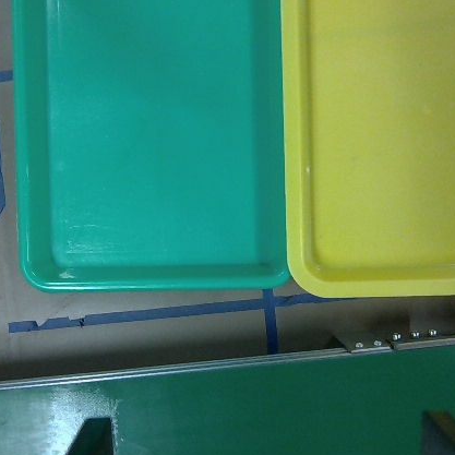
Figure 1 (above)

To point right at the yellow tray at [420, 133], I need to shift 16.4 centimetres right and 12.2 centimetres up.
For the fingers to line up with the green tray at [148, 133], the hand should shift 8.5 centimetres left.
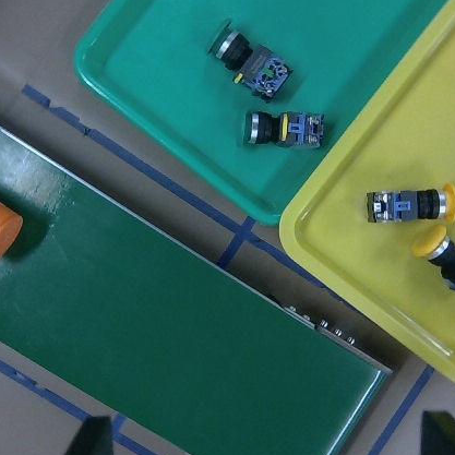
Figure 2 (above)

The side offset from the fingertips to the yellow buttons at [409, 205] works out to 15.6 centimetres right.
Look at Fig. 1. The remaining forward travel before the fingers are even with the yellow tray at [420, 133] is 31.8 centimetres.
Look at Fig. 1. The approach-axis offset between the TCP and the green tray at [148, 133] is 32.7 centimetres.
